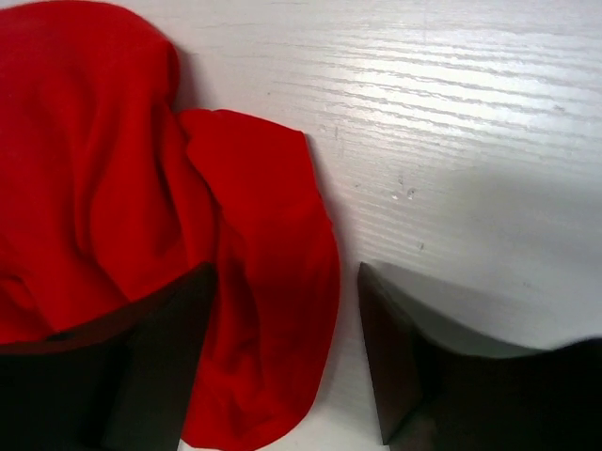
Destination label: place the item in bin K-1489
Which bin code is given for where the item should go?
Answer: K-1489
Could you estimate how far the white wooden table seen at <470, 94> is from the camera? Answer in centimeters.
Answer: 13.4 centimetres
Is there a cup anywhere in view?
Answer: No, there isn't.
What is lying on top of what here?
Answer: The red cloth is lying on the pale surface.
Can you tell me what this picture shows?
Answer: A crumpled red cloth lies on a pale wood-grained surface, with two dark gripper fingers at the bottom of the view.
